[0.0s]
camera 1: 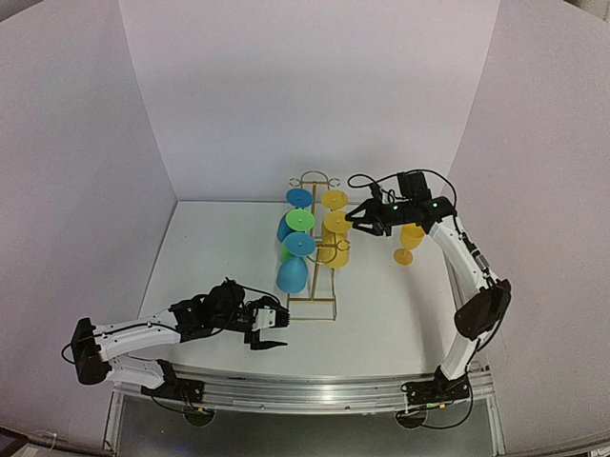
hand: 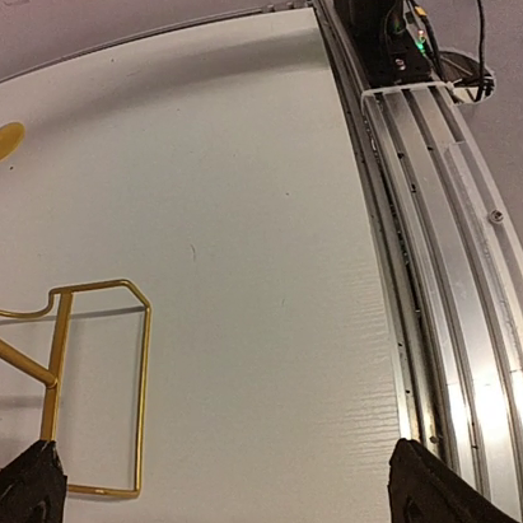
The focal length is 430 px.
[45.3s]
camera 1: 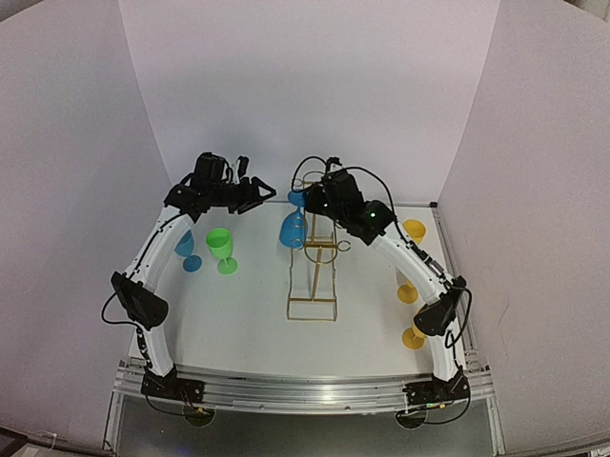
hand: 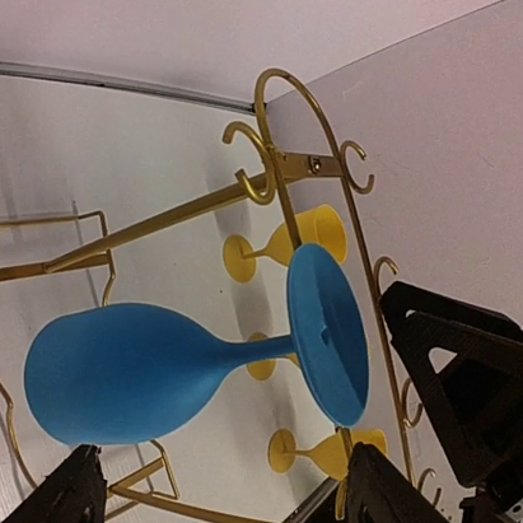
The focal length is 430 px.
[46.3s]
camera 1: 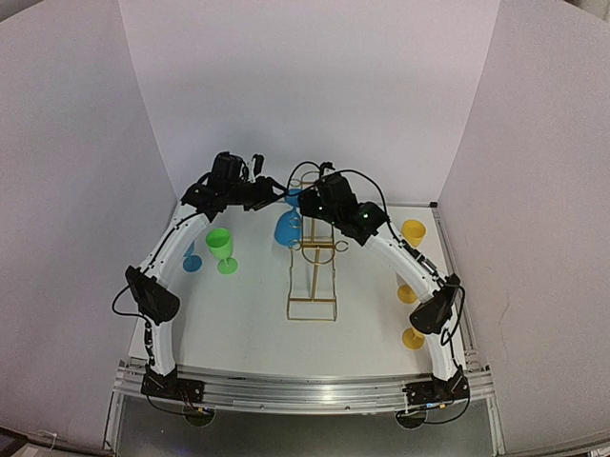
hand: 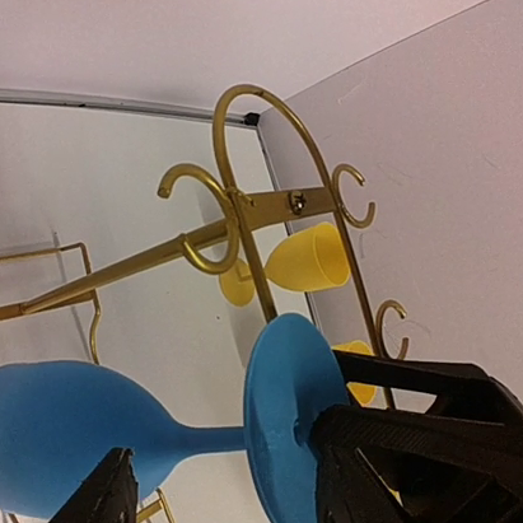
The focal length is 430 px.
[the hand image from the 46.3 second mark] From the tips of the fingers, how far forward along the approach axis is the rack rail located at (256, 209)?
7.7 cm.

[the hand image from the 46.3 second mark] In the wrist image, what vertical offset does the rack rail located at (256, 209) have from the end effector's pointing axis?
3.6 cm up.

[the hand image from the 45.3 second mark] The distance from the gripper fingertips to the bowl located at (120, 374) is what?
11.0 cm.

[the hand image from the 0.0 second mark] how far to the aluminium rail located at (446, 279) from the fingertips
25.5 cm.

